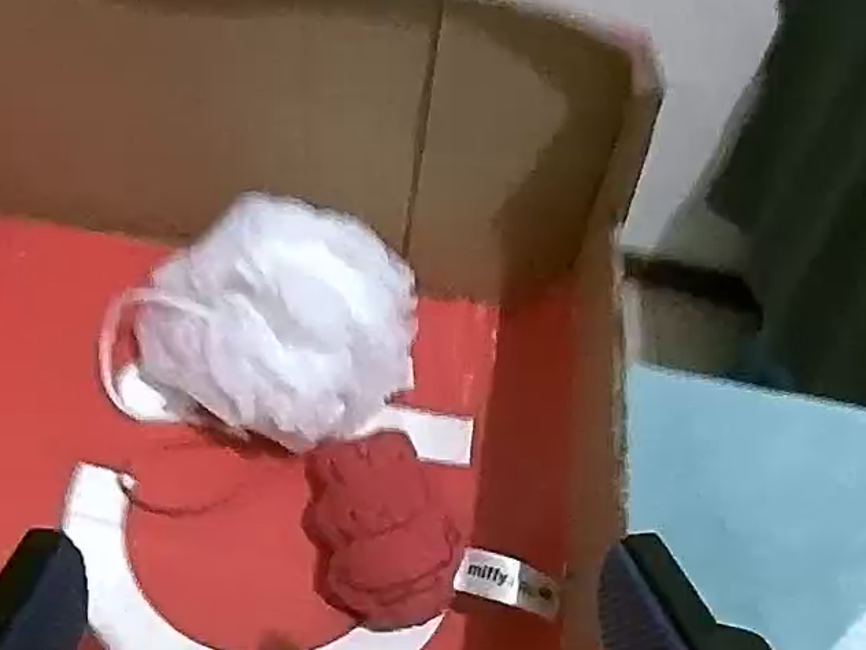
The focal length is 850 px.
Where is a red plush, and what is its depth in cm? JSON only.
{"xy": [378, 523], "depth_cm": 25.4}
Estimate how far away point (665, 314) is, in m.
1.368
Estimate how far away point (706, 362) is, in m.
1.301
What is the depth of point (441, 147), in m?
0.307
